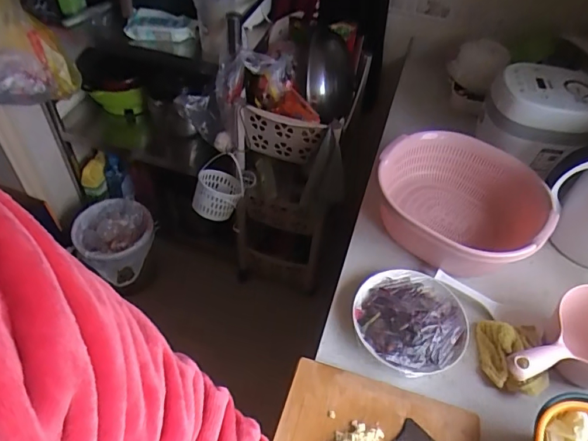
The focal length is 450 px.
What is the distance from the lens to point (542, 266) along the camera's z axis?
0.801m

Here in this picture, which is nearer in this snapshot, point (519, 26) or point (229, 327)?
point (519, 26)

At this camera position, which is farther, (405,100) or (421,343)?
(405,100)

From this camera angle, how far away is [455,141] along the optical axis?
824mm

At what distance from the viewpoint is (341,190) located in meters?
1.132

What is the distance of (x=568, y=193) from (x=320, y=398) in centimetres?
52.1

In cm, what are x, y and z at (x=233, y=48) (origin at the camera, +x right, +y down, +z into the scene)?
(-12.8, -36.3, 96.1)

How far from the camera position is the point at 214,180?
45.83 inches

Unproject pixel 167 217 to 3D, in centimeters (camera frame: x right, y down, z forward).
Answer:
(-41.1, -1.0, 147.4)

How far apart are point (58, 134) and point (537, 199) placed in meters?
1.183

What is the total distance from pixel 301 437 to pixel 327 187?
0.640 m

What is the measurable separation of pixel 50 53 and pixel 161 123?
317mm

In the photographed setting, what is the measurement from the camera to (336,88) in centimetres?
99.3

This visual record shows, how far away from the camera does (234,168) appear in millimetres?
1134

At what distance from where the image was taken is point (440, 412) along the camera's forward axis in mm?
652

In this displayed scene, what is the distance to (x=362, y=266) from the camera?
0.811m

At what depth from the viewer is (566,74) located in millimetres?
747

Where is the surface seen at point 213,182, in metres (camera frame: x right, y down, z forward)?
(-0.209, -0.097, 1.170)

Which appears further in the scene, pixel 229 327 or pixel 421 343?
pixel 229 327

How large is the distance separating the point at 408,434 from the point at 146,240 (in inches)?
38.15

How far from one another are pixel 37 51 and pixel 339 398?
0.932 m

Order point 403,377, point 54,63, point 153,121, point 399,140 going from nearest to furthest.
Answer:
point 403,377
point 399,140
point 54,63
point 153,121

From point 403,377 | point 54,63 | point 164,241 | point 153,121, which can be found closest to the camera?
point 403,377
